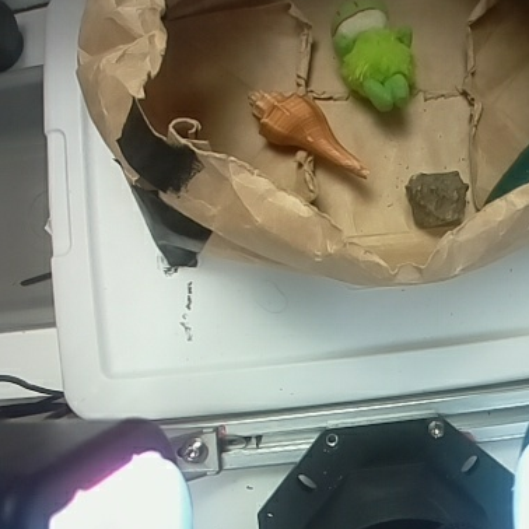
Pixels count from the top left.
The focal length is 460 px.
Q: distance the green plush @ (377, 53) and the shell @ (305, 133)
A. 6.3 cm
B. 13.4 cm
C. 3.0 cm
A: A
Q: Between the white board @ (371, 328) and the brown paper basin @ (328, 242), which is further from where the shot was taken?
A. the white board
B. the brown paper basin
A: A
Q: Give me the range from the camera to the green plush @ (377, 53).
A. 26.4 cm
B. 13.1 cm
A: A
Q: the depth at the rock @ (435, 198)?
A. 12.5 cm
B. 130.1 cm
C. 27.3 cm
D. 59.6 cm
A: C
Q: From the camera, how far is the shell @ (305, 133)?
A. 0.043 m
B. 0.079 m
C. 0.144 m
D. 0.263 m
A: D
